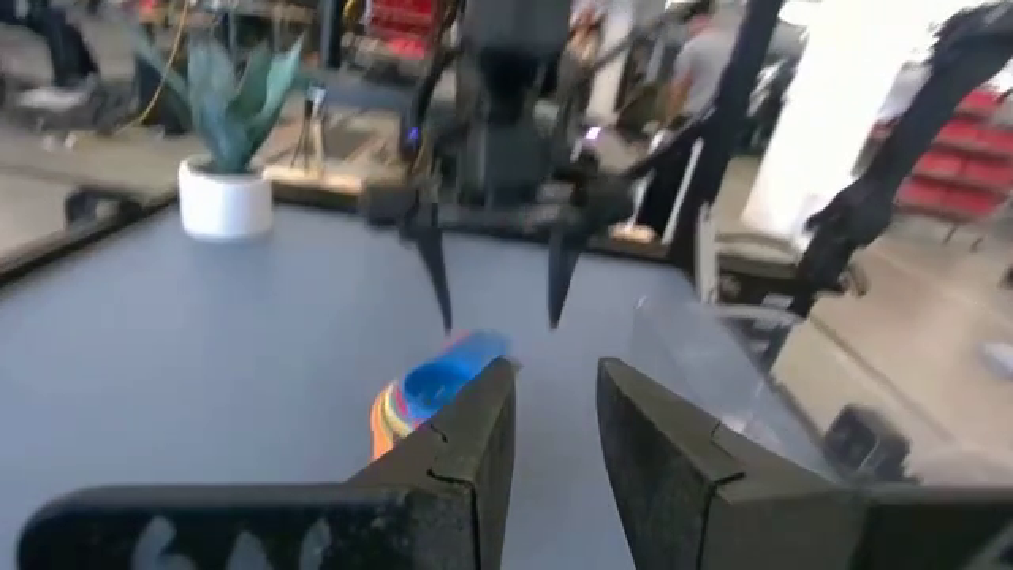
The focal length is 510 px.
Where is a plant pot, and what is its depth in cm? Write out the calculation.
Position in the image: (227, 205)
Opposite edges: (226, 174), (226, 241)
Apparent span = 241 - 174 = 67 px
Real span ≈ 7.9 cm
Distance from the camera = focal length × real span / apparent span = 510 × 7.9 / 67 = 60.1 cm
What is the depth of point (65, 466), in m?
0.312
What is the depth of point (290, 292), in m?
0.539
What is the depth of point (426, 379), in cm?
34.9
